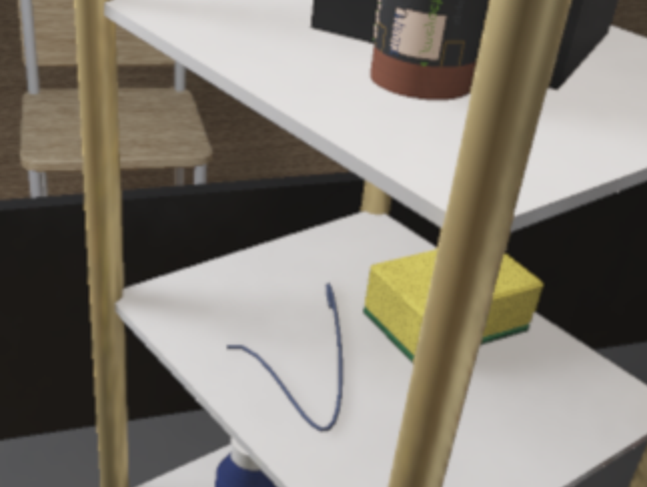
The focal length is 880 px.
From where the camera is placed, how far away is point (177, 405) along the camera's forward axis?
1.012 m

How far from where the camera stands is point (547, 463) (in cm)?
47.5

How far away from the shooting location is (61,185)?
279.1cm

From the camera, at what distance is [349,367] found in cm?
52.6

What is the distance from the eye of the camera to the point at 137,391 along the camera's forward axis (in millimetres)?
980

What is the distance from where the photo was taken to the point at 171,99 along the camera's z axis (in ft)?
7.554

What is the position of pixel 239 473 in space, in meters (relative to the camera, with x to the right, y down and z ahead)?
(-0.056, 0.153, 0.574)

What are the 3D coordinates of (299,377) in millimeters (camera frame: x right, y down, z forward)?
(-14, 79, 513)

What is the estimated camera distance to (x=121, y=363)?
58.5cm

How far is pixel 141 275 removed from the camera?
35.45 inches

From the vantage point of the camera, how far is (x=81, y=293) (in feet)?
2.908

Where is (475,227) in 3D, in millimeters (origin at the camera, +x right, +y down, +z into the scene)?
(47, -5, 280)
